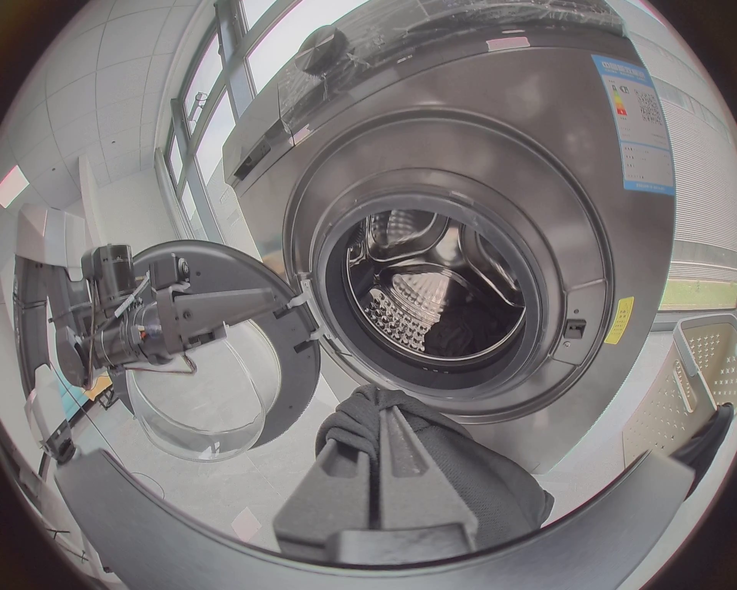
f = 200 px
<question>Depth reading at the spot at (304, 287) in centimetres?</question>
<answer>35.0 cm</answer>
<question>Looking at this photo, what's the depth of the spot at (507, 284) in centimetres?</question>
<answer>42.9 cm</answer>
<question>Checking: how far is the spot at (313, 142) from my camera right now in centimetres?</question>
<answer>18.8 cm</answer>
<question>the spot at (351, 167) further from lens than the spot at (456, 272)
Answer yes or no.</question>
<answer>no</answer>
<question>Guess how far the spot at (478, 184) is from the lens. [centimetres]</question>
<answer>14.4 cm</answer>
